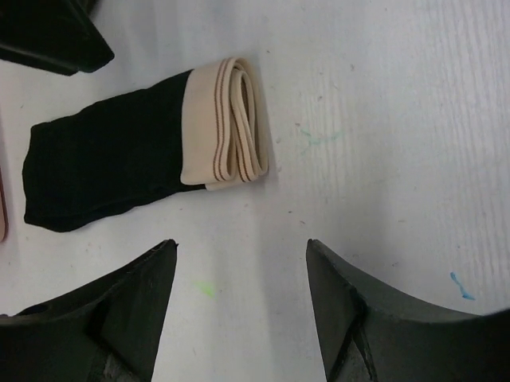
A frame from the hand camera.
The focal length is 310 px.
the beige waistband @ [224, 129] est. width (m) = 0.05
true length of the beige waistband @ [224, 129] (m) = 0.08
closest between the beige waistband @ [224, 129] and the black cloth @ [100, 162] = beige waistband
